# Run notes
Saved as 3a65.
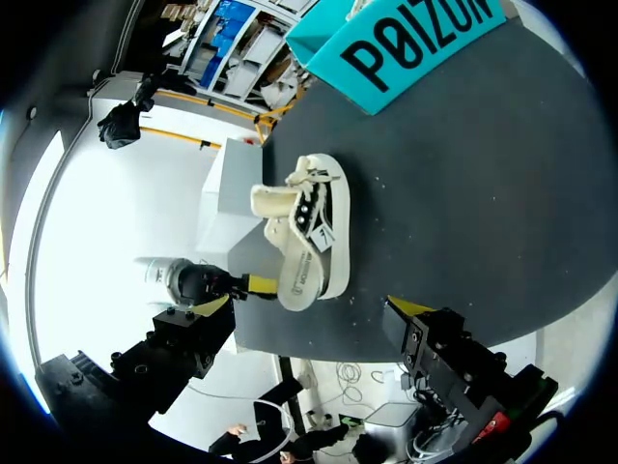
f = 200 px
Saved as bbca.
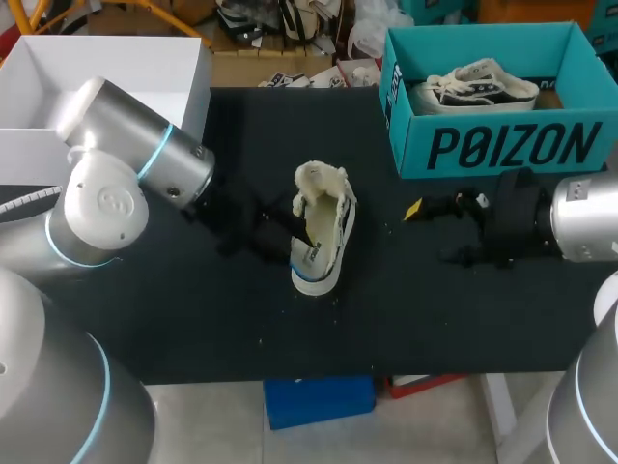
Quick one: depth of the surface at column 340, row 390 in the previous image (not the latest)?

1.104 m

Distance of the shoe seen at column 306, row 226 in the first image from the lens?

0.291 m

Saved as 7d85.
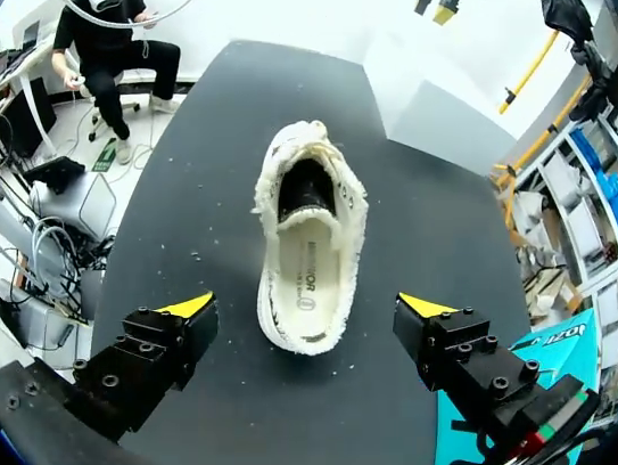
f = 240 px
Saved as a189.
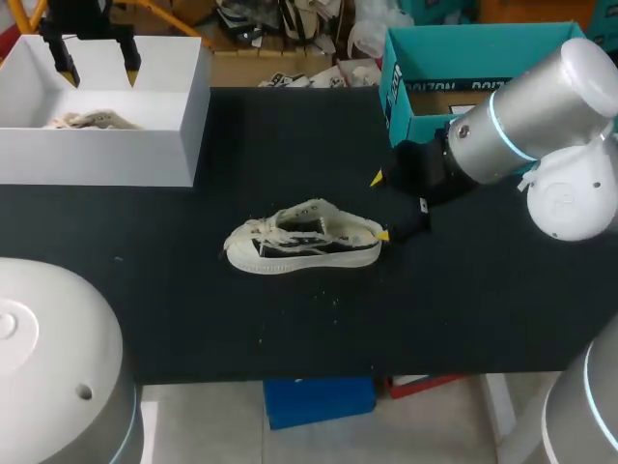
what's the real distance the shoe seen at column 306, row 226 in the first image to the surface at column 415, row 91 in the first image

0.287 m

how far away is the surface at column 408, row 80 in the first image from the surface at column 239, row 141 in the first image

0.567 m

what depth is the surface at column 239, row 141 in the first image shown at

0.630 m

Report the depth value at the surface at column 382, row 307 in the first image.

0.256 m

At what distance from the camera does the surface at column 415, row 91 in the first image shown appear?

0.243 m

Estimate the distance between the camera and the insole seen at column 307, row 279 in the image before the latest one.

0.225 m

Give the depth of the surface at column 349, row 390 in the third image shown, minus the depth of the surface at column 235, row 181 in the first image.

-0.372 m

